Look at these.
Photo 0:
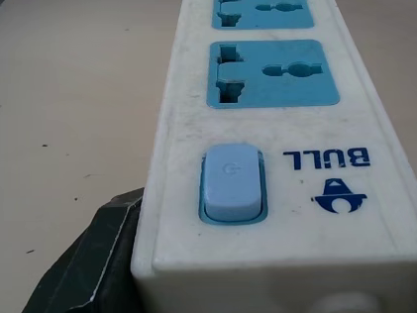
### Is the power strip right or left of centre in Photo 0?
Right.

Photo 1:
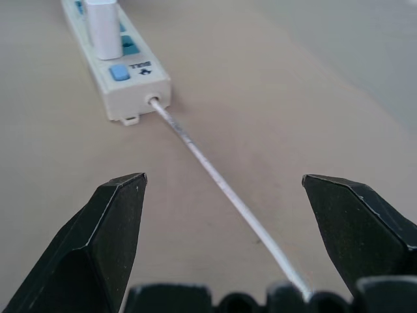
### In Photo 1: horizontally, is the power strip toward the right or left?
Left.

